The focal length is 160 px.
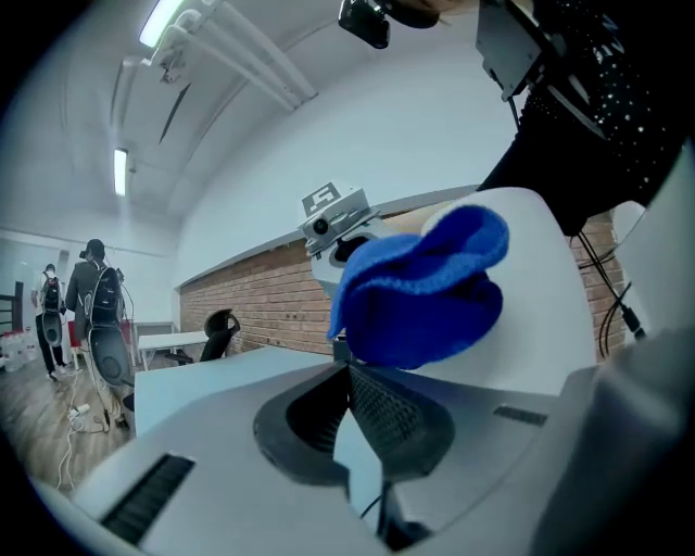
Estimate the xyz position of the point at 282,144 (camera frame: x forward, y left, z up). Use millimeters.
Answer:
(1042, 510, 1063)

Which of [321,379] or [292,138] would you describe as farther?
[292,138]

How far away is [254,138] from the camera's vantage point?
1357 mm

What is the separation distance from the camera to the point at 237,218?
120.0cm

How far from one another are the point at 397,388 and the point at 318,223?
174 millimetres

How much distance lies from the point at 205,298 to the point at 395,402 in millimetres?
2521

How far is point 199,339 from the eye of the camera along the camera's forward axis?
111.7cm

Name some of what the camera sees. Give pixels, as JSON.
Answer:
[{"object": "cloth", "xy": [418, 288]}, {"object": "shade", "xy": [550, 326]}]

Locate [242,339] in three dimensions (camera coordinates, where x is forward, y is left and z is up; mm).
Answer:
(1240, 908, -530)

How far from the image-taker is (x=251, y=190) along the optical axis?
1149 mm

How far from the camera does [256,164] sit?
3.905ft

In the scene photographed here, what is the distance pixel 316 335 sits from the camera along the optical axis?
88.3cm

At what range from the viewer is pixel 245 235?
3.585ft

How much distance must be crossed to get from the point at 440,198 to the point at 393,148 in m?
0.326

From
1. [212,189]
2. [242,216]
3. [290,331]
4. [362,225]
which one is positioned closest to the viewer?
[362,225]

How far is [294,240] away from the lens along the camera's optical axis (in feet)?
3.371

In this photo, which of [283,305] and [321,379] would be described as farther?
[283,305]

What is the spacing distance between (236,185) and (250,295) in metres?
1.140
